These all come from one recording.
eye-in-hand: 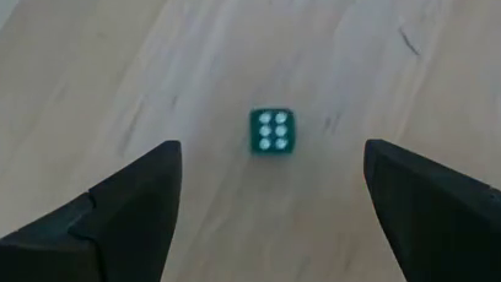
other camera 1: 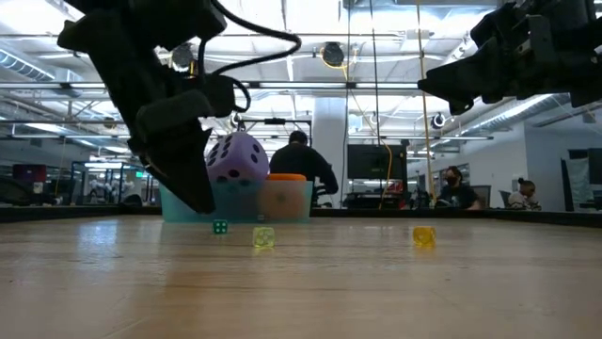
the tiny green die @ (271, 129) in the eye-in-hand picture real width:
1.4 cm
